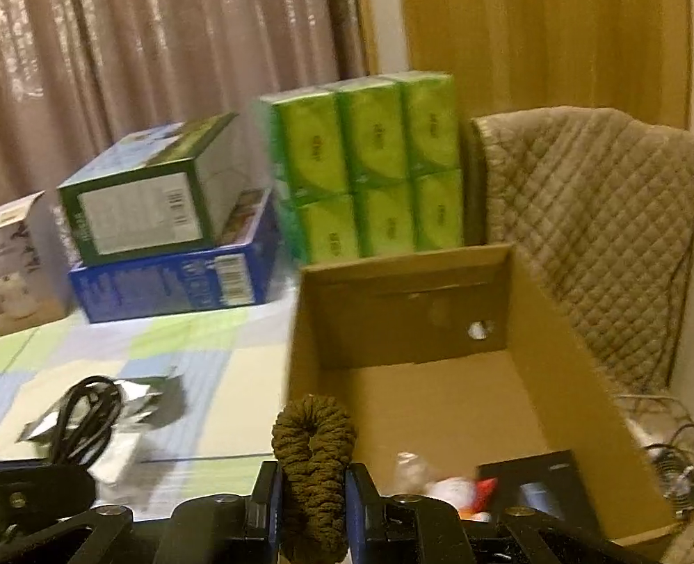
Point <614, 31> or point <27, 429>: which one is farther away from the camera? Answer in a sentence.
That would be point <614, 31>.
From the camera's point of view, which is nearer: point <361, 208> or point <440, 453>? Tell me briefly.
Looks like point <440, 453>.
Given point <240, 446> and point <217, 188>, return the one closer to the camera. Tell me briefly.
Closer: point <240, 446>
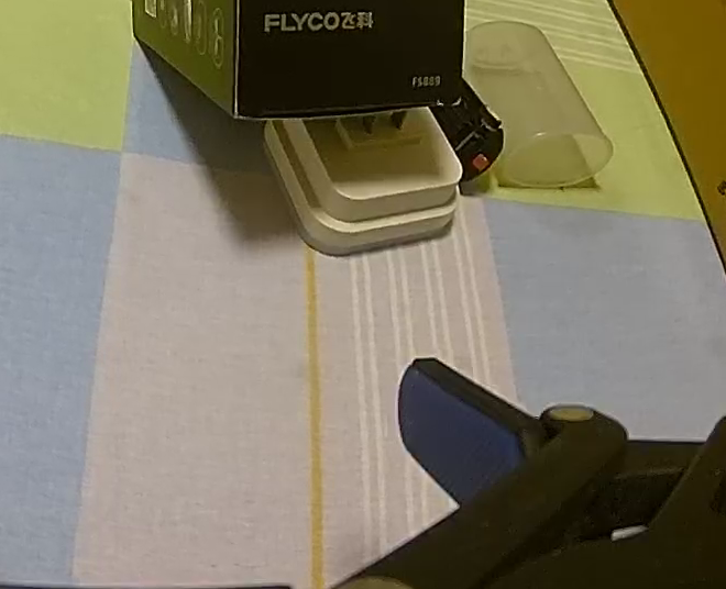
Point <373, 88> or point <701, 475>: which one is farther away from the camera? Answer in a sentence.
That would be point <373, 88>.
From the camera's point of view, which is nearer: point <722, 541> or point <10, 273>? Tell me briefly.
Looks like point <722, 541>.
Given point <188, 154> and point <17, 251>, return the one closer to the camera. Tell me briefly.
Closer: point <17, 251>
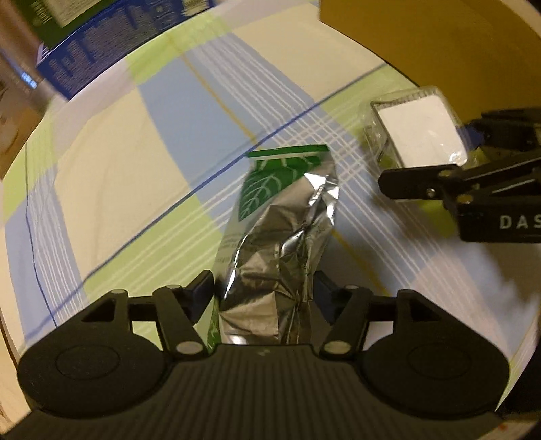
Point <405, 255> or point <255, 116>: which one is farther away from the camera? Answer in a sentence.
That would be point <255, 116>.
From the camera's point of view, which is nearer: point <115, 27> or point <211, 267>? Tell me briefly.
Looks like point <211, 267>.
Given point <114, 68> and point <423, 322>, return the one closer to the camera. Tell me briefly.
Closer: point <423, 322>
